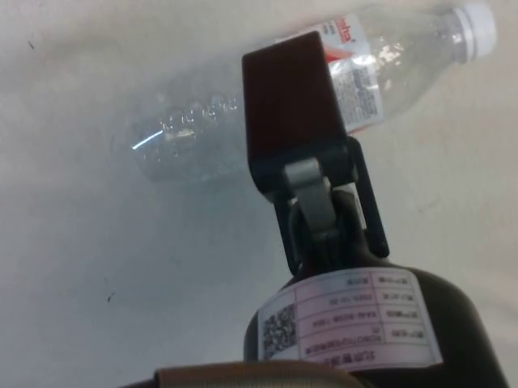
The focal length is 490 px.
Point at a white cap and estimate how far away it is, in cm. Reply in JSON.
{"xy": [475, 16], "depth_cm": 28.2}
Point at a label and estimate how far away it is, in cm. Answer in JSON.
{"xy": [351, 61], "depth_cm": 27.5}
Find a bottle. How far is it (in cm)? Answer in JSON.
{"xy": [387, 52], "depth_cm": 27.6}
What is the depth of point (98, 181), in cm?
38.5
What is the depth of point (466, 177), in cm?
40.6
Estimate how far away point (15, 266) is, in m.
0.438
